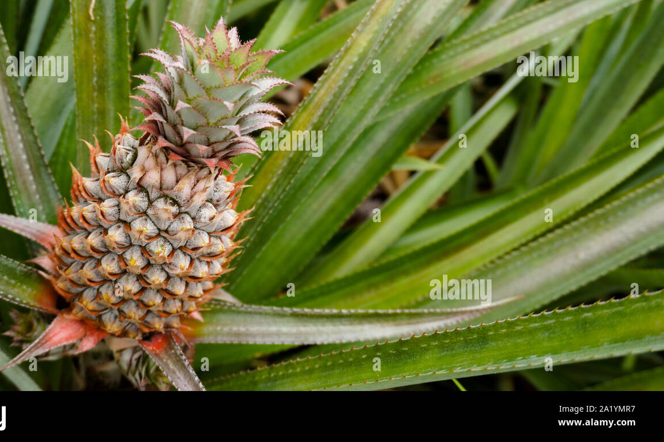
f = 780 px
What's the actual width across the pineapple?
9.5 cm
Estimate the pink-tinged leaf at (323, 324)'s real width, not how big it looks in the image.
2.1 cm
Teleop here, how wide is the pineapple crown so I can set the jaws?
8.1 cm
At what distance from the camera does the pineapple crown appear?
41.9 cm
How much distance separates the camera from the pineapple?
44.7 cm
